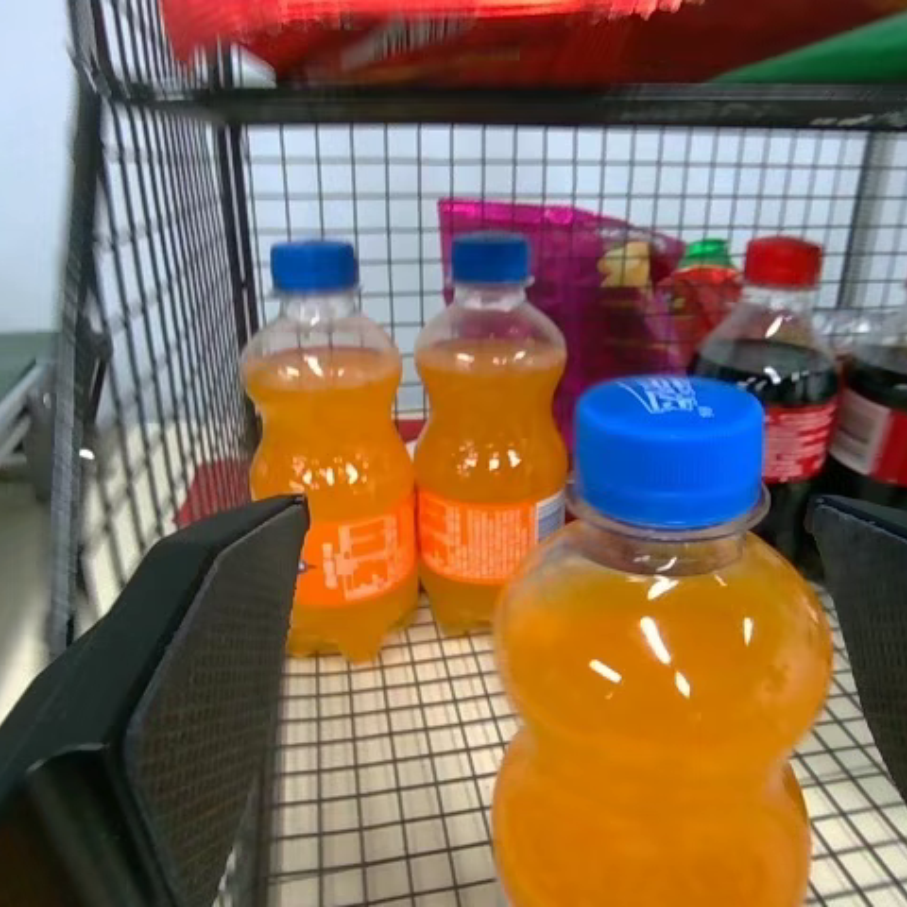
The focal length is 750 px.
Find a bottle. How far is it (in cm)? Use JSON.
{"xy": [658, 643], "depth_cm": 11.3}
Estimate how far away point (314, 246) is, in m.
0.25
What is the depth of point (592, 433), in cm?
11.1
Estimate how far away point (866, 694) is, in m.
0.09
